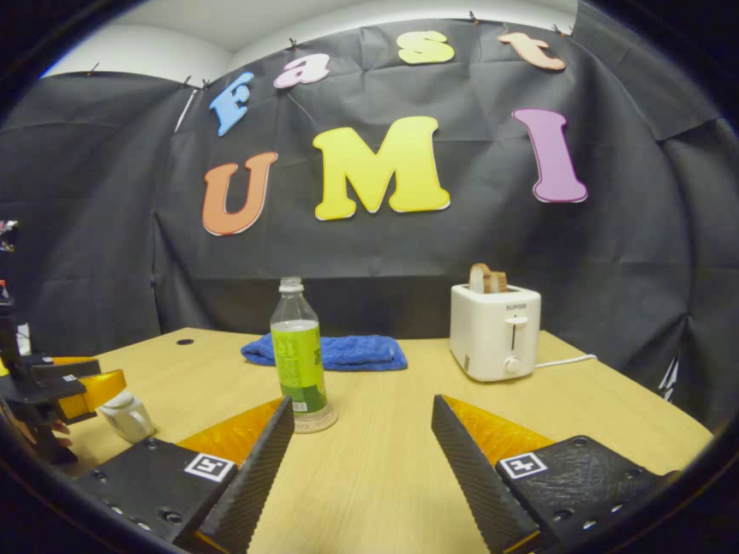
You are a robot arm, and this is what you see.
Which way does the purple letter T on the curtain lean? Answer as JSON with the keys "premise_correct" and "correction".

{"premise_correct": false, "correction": "The purple letter on the curtain is an I, not a T."}

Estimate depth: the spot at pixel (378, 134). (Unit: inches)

I'd say 27.6 inches.

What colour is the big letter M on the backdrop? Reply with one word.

Yellow

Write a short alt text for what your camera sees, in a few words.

Gripper facing a bottle and toaster on a table

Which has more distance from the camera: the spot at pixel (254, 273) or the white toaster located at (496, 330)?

The spot at pixel (254, 273) is farther.

